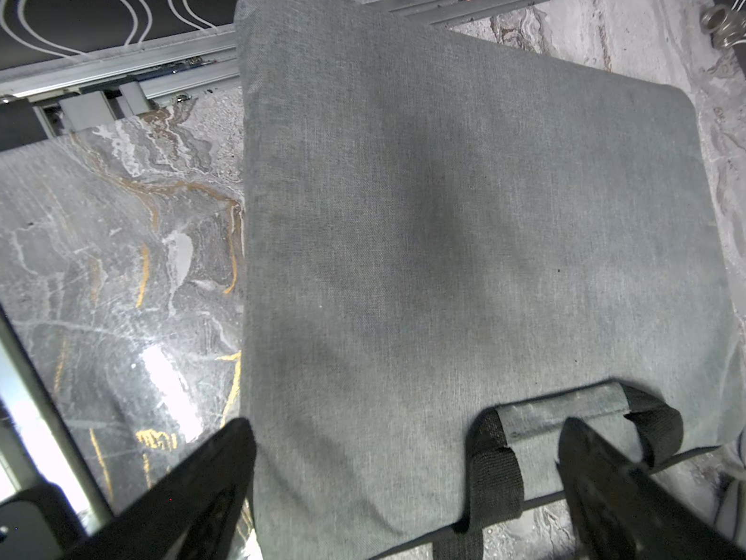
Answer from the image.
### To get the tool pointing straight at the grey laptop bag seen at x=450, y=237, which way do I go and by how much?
25 mm right, then 15 mm up

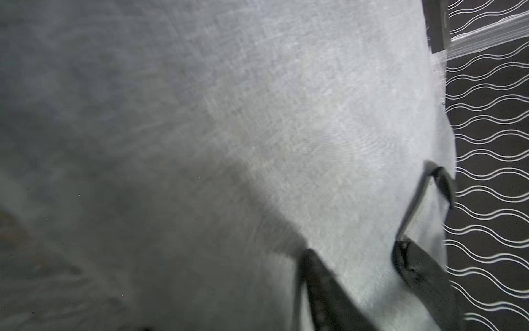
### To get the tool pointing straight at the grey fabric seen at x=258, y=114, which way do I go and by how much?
2 mm left, then 68 mm up

